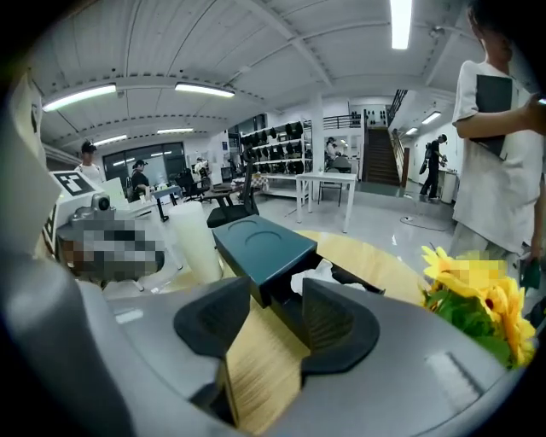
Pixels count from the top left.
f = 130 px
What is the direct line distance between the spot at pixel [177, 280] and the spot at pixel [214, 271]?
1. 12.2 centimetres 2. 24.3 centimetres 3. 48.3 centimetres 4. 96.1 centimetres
1. 12.2 centimetres
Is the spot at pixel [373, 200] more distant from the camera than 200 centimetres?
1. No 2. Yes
2. Yes
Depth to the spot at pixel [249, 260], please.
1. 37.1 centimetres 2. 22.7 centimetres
2. 22.7 centimetres
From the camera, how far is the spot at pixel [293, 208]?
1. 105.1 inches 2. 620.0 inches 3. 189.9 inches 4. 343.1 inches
1. 105.1 inches
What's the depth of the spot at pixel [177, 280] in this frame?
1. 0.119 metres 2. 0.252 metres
2. 0.252 metres
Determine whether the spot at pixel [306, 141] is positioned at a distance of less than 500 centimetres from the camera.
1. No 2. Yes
2. Yes
